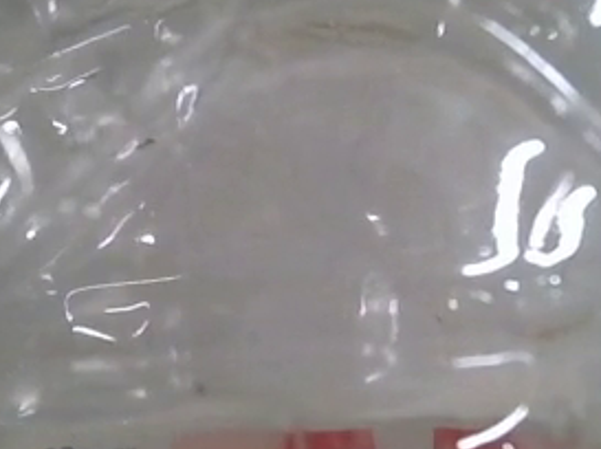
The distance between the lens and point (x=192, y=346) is 20.8 cm.
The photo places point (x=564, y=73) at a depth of 27.7 cm.
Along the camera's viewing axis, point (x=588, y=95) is 27.6 cm out.
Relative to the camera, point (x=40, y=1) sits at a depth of 24.5 cm.
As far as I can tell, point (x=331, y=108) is 24.9 cm from the camera.
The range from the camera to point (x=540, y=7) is 28.7 cm.
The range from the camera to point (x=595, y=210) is 25.4 cm.
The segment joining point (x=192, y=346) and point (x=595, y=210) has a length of 12.6 cm.
